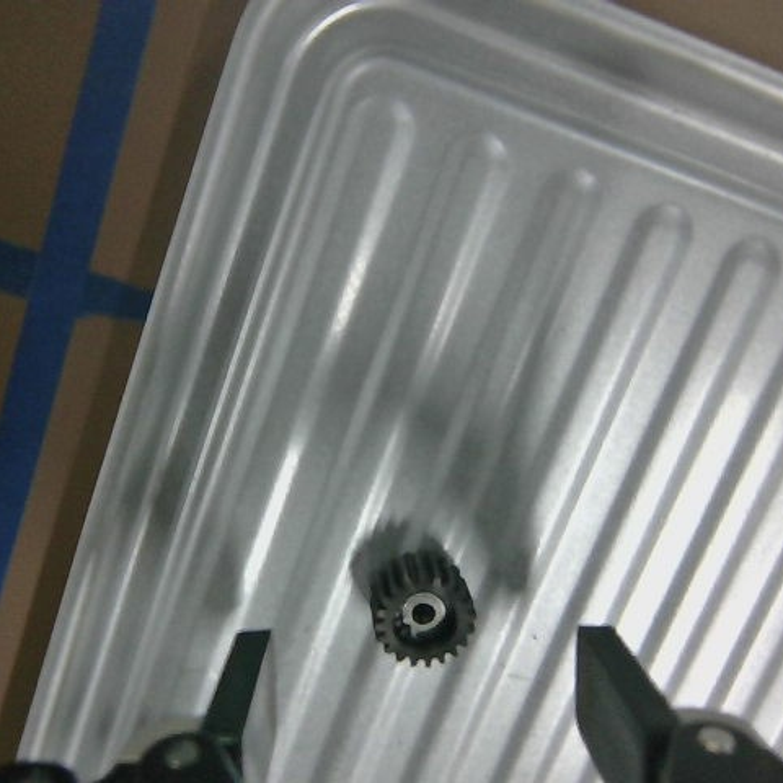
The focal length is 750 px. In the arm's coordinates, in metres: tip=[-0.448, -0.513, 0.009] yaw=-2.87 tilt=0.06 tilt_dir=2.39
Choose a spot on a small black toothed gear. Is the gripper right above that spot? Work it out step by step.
Small black toothed gear: at (423, 612)
Spot straight below the gripper: (424, 669)
Error right in the picture ≈ 0.000 m
Error up in the picture ≈ 0.012 m
Picture right, in the arm's axes = (cos(yaw), sin(yaw)) = (cos(-2.87), sin(-2.87)) = (-0.963, -0.268)
Picture up, in the arm's axes = (-sin(yaw), cos(yaw)) = (0.268, -0.963)
Move = error right × picture right + error up × picture up = 0.000 × (-0.963, -0.268) + 0.012 × (0.268, -0.963) = (0.003, -0.012) m
New position = tip + move = (-0.448, -0.513) + (0.003, -0.012) = (-0.445, -0.525) m
Length of the move = √(0.003² + (-0.012)²) = 0.012 m
Lined up (within 0.02 m)? 0.012 < 0.02, so yes
